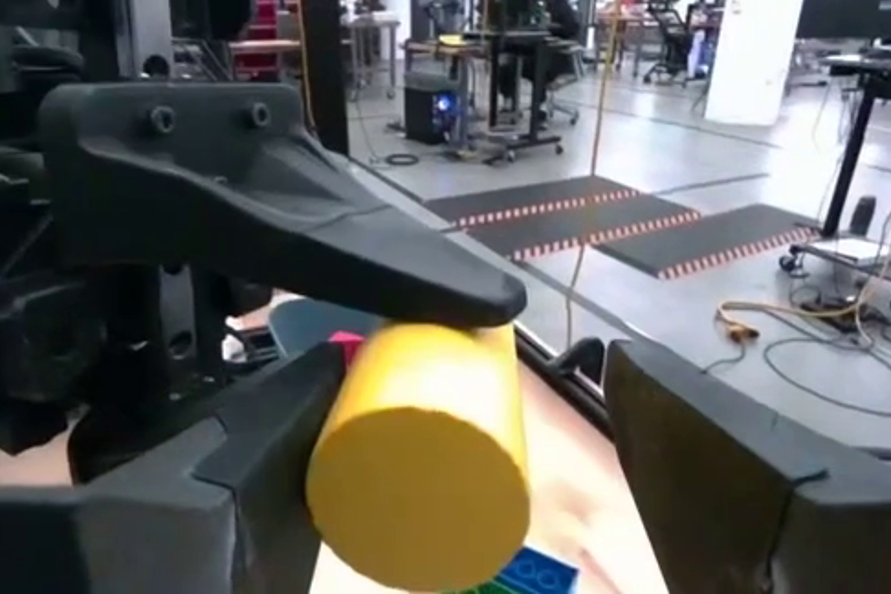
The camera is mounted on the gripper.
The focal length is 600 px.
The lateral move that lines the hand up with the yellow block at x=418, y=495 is 1 cm to the left.
